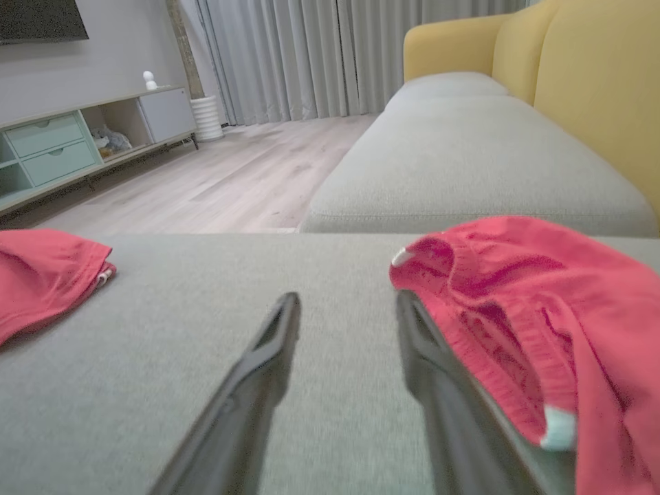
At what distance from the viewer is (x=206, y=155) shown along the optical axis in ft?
9.27

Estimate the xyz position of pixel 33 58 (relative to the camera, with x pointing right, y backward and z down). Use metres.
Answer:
(-1.794, -2.124, -1.142)

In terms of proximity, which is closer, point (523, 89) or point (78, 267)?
point (78, 267)

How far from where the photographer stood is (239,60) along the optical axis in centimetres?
366.3

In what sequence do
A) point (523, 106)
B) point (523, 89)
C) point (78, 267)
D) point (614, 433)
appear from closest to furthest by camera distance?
point (614, 433), point (78, 267), point (523, 106), point (523, 89)

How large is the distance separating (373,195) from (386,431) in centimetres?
45.1

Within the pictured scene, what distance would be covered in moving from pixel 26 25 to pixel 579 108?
9.162 ft

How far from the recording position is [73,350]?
275mm

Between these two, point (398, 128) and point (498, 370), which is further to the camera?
point (398, 128)

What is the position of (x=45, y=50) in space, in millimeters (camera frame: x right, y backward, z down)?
(-1769, -2187, -1224)

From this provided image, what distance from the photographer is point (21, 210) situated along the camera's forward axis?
6.965ft

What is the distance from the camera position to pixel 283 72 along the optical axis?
3.62 metres

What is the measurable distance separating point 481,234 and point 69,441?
0.30 metres

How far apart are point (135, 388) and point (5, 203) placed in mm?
2105

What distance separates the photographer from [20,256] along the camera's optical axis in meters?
0.32

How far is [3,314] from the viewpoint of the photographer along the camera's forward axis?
289mm

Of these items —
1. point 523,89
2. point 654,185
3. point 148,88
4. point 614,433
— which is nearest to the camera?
point 614,433

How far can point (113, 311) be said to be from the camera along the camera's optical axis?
1.033ft

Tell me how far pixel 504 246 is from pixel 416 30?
280.1 cm

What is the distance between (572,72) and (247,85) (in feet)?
11.34

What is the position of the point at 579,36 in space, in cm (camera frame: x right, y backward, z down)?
(66.1, -89.3, -56.1)

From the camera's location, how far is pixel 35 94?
7.038 ft

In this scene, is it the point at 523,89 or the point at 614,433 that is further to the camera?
the point at 523,89
